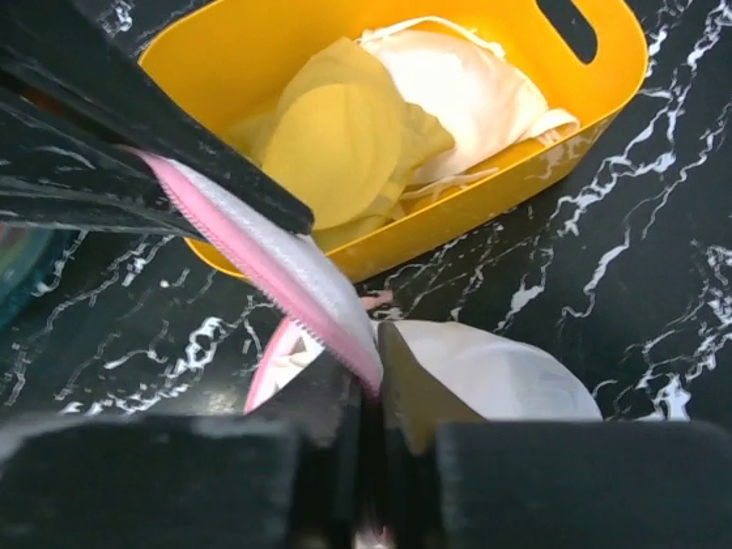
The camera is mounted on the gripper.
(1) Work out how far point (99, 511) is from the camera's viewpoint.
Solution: 1.2 inches.
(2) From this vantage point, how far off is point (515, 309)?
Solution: 15.2 inches.
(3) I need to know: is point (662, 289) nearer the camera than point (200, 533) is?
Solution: No.
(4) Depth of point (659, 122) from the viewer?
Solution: 16.3 inches.
